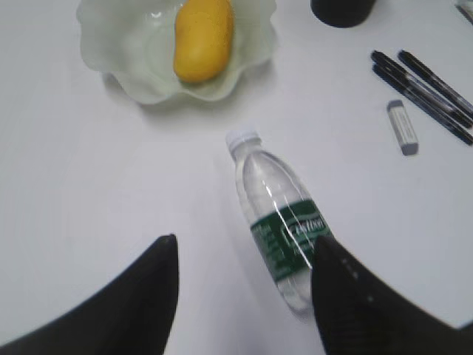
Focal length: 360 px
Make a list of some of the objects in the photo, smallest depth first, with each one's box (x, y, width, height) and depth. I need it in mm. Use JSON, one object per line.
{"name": "clear plastic bottle", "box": [226, 130, 104, 184], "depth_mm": 297}
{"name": "yellow mango", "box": [174, 0, 60, 83], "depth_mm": 374}
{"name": "black pen", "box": [372, 64, 101, 82], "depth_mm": 406}
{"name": "black pen", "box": [398, 50, 75, 68], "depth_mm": 416}
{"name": "black pen", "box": [371, 51, 102, 77], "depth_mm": 417}
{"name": "light green bowl", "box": [77, 0, 199, 104], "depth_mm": 428}

